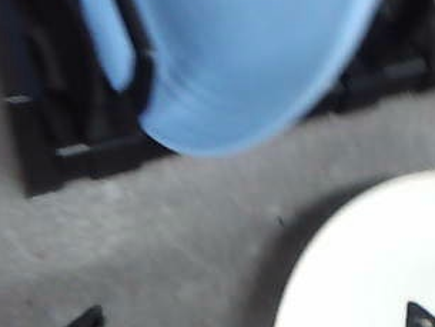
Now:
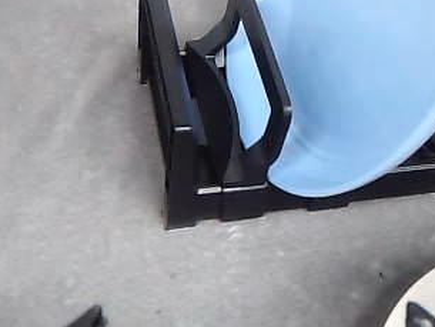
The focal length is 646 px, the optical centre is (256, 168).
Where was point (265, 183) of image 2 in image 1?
[140, 134]
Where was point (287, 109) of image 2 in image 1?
[150, 54]
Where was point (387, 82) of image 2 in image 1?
[269, 13]
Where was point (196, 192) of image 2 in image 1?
[56, 153]
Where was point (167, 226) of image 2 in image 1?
[28, 193]
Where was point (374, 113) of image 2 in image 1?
[257, 51]
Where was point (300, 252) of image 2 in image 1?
[188, 204]
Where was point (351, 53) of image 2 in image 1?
out of view
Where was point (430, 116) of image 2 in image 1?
[320, 77]
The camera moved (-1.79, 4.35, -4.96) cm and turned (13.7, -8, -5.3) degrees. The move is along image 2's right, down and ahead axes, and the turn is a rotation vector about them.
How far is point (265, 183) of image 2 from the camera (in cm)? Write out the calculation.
Match in image 1: (140, 134)
Lens distortion: small
Corrected for the turn = (140, 134) rotated by (-13.7, 8, 5.3) degrees = (227, 283)
Disparity in y = 283 - 183 = 100 px
Pixels from centre = 283 - 168 = 115 px
Depth = (focal length · move down - pixels from centre · move ahead) / disparity = (646 · 4.35 - 115 · (-4.96)) / 100 = (2810.1 - (-570.4)) / 100 = 3380.5 / 100 = 33.8 cm
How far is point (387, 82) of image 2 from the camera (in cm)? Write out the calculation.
Match in image 1: (269, 13)
Lens distortion: small
Corrected for the turn = (269, 13) rotated by (-13.7, 8, 5.3) degrees = (366, 175)
Disparity in y = 175 - 82 = 93 px
Pixels from centre = 175 - 168 = 7 px
Depth = (focal length · move down - pixels from centre · move ahead) / disparity = (646 · 4.35 - 7 · (-4.96)) / 93 = (2810.1 - (-34.72)) / 93 = 2844.82 / 93 = 30.6 cm
